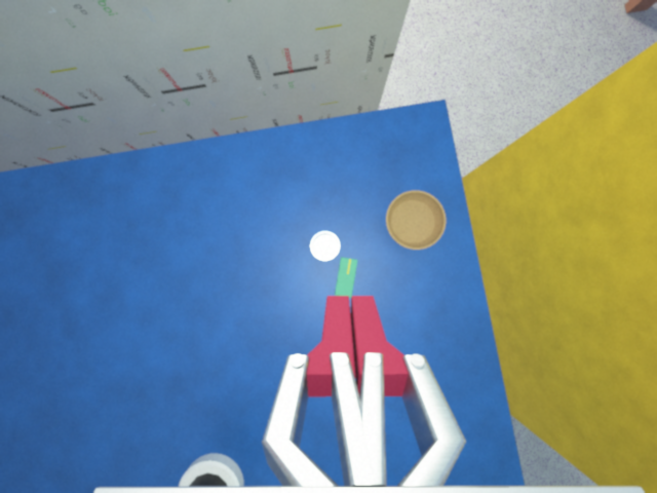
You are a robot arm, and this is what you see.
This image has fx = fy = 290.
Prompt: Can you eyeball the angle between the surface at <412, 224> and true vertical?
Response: Approx. 90°.

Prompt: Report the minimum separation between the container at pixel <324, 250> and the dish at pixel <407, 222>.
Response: Approx. 3.0 inches.

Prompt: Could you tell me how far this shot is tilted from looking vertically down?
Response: Approx. 5°.

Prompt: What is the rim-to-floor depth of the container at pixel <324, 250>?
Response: Approx. 0.8 inches.

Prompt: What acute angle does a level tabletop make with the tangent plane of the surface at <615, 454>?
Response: Approx. 90°.

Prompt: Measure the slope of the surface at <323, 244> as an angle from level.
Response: Approx. 0°.

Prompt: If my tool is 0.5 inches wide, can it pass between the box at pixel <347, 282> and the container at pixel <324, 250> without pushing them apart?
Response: No.

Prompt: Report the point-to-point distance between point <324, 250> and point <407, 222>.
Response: Approx. 5.3 inches.

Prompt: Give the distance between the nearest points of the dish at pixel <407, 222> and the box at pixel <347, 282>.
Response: Approx. 2.4 inches.

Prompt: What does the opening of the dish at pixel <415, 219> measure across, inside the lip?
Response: Approx. 3.3 inches.

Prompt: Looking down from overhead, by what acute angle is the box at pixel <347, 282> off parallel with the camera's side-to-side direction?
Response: Approx. 80°.

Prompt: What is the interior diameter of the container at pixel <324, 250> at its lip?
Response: Approx. 1.5 inches.

